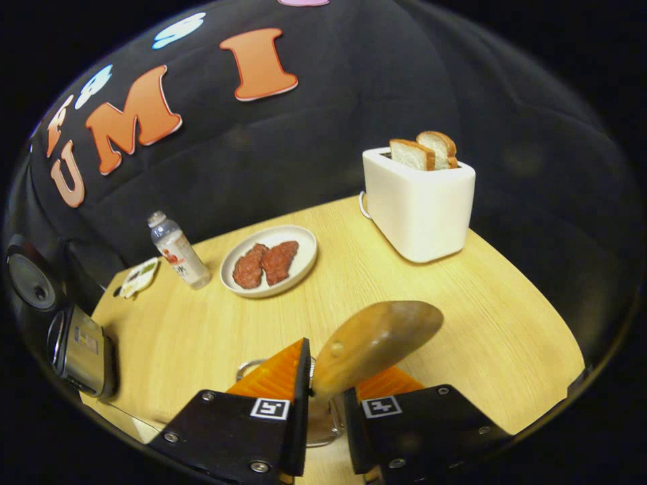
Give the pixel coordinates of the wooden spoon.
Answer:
(377, 342)

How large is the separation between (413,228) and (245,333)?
297 millimetres

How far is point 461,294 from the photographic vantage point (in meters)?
0.251

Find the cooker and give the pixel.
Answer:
[81,350]

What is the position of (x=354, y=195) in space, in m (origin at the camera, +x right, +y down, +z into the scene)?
(0.090, -0.158, 0.616)

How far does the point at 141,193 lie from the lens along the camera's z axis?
471 mm

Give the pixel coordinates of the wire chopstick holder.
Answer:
[250, 368]

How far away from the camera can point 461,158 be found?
0.559m

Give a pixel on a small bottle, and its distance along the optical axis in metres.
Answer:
[176, 249], 0.339 metres

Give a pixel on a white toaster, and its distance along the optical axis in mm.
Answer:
[418,203], 250 mm

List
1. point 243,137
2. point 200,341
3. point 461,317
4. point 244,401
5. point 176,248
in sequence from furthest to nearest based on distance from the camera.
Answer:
1. point 243,137
2. point 176,248
3. point 200,341
4. point 461,317
5. point 244,401

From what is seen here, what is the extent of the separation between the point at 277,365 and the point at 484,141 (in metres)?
0.753

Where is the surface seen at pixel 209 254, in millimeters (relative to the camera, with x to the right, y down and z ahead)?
(-293, 36, 503)

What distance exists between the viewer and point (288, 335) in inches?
10.54

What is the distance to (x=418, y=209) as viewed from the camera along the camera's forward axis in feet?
0.838

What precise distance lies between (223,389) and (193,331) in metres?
0.143

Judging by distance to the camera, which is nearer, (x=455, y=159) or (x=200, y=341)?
(x=455, y=159)

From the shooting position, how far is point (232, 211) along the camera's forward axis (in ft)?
1.900

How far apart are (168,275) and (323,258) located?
1.407ft

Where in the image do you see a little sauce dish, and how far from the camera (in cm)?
(138, 277), 46.3 cm

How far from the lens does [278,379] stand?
8.8cm

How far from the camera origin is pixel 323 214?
540 mm

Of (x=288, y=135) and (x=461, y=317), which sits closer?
(x=461, y=317)
